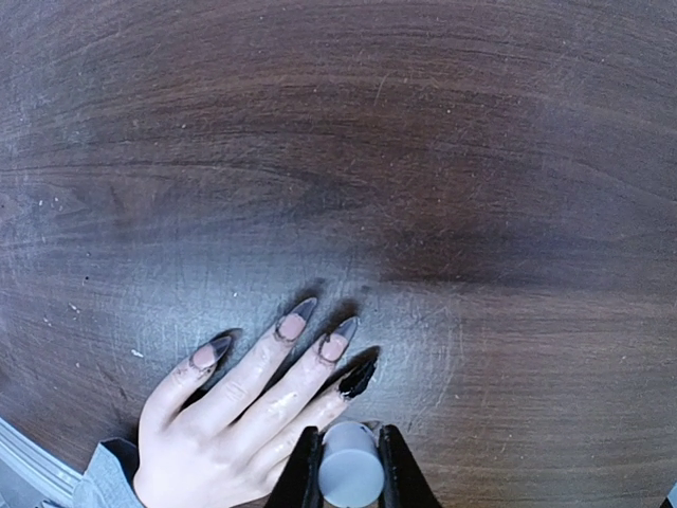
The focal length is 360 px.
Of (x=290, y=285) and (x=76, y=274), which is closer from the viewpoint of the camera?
(x=290, y=285)

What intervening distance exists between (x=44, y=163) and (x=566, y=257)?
0.301 m

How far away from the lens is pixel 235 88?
0.143 metres

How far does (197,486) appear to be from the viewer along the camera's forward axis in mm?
158

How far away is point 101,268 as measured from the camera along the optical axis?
179mm

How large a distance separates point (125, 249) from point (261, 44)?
0.418ft

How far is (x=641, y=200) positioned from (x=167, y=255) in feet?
0.742

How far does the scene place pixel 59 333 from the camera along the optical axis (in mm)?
203

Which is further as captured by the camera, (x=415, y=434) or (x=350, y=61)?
(x=415, y=434)

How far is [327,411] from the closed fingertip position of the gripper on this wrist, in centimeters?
6.1

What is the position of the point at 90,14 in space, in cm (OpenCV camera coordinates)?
(-15.6, -14.6, 14.8)

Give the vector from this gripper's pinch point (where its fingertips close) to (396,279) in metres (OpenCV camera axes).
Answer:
(0.020, -0.043, 0.055)

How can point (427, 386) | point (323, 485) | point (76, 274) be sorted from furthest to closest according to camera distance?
point (76, 274) → point (427, 386) → point (323, 485)

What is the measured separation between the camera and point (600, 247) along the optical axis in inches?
5.00

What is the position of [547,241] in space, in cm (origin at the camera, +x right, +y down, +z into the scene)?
(8.4, -0.4, 13.2)

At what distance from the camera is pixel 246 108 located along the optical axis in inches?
5.67

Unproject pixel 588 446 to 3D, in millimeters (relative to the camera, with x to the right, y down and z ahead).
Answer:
(135, 107, 145)

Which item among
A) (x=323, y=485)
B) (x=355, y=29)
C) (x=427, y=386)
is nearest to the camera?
(x=323, y=485)

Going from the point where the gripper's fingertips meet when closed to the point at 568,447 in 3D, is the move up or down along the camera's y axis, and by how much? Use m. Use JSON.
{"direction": "down", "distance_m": 0.051}

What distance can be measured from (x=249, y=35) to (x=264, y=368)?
14.6 cm

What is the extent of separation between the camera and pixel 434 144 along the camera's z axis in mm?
133

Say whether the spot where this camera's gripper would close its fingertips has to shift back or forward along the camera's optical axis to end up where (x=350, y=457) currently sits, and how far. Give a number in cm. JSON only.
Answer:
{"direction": "back", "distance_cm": 2.2}

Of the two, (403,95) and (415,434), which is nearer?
(403,95)

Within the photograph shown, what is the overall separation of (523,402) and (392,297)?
0.084 meters

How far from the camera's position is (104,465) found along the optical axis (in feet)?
0.603

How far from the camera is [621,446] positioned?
141mm

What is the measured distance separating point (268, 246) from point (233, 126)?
2.19 inches
